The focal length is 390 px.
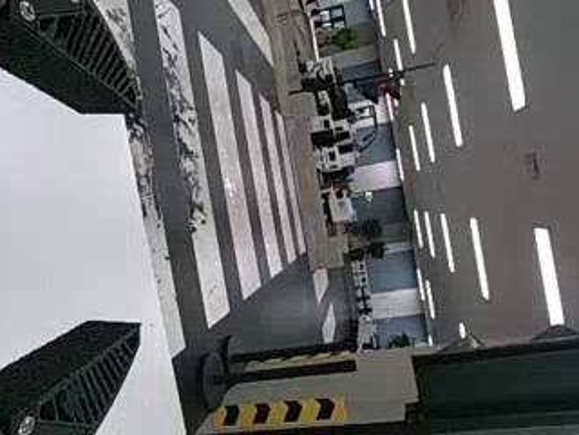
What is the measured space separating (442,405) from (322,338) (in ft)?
17.575

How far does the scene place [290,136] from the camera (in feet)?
22.136

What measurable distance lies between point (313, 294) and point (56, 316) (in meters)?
6.155

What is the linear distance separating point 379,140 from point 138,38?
1273.9 centimetres

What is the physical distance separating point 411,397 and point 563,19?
9.262 ft

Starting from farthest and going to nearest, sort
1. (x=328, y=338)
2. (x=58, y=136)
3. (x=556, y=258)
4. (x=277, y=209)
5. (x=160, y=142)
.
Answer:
(x=328, y=338) → (x=277, y=209) → (x=556, y=258) → (x=160, y=142) → (x=58, y=136)

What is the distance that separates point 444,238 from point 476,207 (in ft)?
9.317

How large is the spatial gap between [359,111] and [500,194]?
7395 millimetres

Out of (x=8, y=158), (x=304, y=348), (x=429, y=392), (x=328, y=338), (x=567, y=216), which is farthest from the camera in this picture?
(x=328, y=338)

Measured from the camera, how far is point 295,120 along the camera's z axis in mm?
6941

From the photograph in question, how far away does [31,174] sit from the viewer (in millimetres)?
423

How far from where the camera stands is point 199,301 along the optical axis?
243.7 centimetres

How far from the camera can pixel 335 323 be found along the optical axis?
843.6cm

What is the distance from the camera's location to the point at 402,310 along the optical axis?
1365.3cm

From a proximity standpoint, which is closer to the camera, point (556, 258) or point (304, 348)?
point (304, 348)

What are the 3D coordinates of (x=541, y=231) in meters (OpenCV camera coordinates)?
(2.347, 0.126, 3.661)

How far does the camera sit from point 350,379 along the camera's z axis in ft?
8.097

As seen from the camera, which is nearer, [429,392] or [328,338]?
[429,392]

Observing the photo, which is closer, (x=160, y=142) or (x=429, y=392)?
(x=429, y=392)

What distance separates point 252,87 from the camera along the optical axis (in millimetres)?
4681

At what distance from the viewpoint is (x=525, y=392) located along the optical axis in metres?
1.370

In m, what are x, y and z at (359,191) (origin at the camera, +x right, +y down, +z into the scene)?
(2.506, -0.951, 14.257)

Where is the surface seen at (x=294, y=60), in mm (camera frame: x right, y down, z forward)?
(80, -2970, 7420)
